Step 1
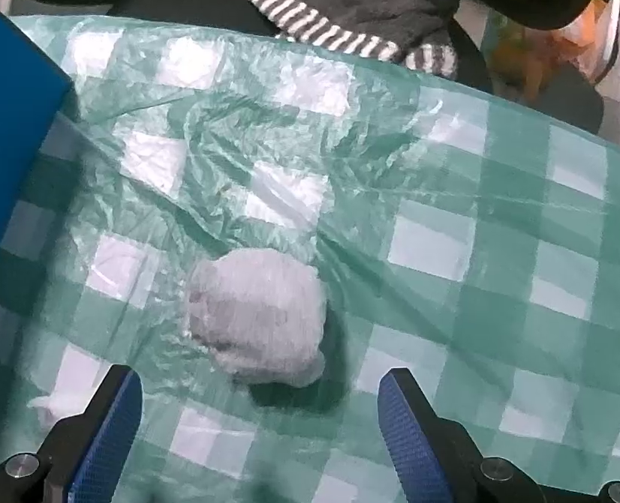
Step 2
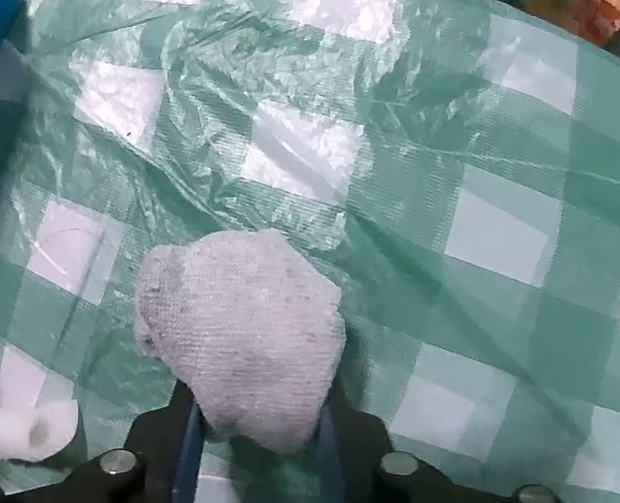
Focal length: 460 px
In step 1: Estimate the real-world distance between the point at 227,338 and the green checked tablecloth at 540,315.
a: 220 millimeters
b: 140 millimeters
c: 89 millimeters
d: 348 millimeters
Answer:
b
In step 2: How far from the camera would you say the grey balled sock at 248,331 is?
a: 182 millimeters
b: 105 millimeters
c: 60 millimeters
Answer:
b
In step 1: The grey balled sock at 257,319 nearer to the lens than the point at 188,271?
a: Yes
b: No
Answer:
a
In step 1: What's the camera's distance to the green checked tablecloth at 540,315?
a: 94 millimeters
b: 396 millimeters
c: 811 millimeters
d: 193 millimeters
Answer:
d
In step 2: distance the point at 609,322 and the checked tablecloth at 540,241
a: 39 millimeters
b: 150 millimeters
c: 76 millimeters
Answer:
a
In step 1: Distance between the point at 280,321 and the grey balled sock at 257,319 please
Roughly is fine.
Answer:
8 millimeters
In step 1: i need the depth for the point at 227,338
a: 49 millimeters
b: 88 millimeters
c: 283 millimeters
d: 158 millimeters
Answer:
d
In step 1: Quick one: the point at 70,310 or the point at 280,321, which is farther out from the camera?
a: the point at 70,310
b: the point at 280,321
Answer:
a
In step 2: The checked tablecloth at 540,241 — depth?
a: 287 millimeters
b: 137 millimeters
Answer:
b
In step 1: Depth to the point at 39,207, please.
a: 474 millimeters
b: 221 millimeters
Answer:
b
